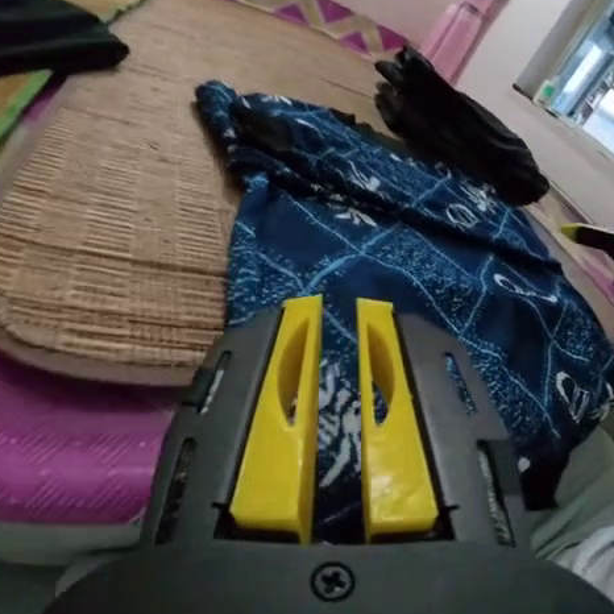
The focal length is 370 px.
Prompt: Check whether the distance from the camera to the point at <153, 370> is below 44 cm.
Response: Yes

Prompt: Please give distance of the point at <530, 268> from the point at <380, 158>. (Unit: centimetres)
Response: About 28.7 cm, straight-line.

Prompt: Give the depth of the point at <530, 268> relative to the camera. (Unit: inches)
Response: Somewhere near 19.9 in.

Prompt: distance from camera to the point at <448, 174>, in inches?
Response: It's about 24.1 in away.

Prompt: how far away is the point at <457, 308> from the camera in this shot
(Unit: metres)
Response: It's 0.352 m away.

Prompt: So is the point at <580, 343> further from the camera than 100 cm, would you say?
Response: No

